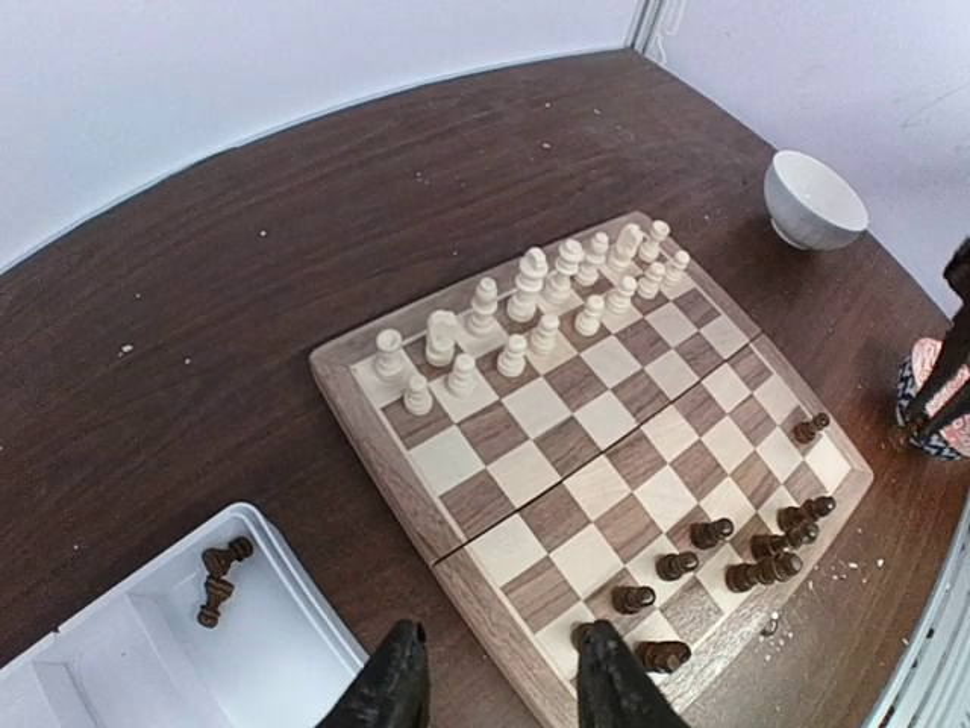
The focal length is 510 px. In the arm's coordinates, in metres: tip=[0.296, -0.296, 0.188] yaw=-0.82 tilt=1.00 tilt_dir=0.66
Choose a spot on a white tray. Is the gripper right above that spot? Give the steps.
White tray: pixel (132, 660)
Where the gripper would land: (454, 657)
Error right in the image ≈ -0.180 m
Error up in the image ≈ -0.029 m
Image right, in the arm's axes = (cos(yaw), sin(yaw)) = (cos(-0.82), sin(-0.82)) = (0.682, -0.731)
Image up, in the arm's axes = (-sin(yaw), cos(yaw)) = (0.731, 0.682)
Move = error right × image right + error up × image up = -0.180 × (0.682, -0.731) + (-0.029) × (0.731, 0.682) = (-0.144, 0.112) m
Goal = tip + move = (0.296, -0.296) + (-0.144, 0.112) = (0.152, -0.184) m
Length of the move = √((-0.144)² + 0.112²) = 0.182 m
Lined up (within 0.02 m)? 0.182 ≥ 0.02, so no
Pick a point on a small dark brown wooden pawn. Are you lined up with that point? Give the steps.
Small dark brown wooden pawn: pixel (631, 599)
Where the gripper would land: (454, 657)
Error right in the image ≈ 0.082 m
Error up in the image ≈ 0.026 m
Image right, in the arm's axes = (cos(yaw), sin(yaw)) = (cos(-0.82), sin(-0.82)) = (0.682, -0.731)
Image up, in the arm's axes = (-sin(yaw), cos(yaw)) = (0.731, 0.682)
Move = error right × image right + error up × image up = 0.082 × (0.682, -0.731) + 0.026 × (0.731, 0.682) = (0.075, -0.042) m
Goal = tip + move = (0.296, -0.296) + (0.075, -0.042) = (0.371, -0.338) m
Length of the move = √(0.075² + (-0.042)²) = 0.086 m
Lined up (within 0.02 m)? 0.086 ≥ 0.02, so no
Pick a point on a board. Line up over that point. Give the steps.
Board: pixel (540, 489)
Where the gripper would land: (454, 657)
Error right in the image ≈ 0.041 m
Error up in the image ≈ 0.089 m
Image right, in the arm's axes = (cos(yaw), sin(yaw)) = (cos(-0.82), sin(-0.82)) = (0.682, -0.731)
Image up, in the arm's axes = (-sin(yaw), cos(yaw)) = (0.731, 0.682)
Move = error right × image right + error up × image up = 0.041 × (0.682, -0.731) + 0.089 × (0.731, 0.682) = (0.093, 0.031) m
Goal = tip + move = (0.296, -0.296) + (0.093, 0.031) = (0.389, -0.265) m
Length of the move = √(0.093² + 0.031²) = 0.098 m
Already lined up (within 0.02 m)? 0.098 ≥ 0.02, so no
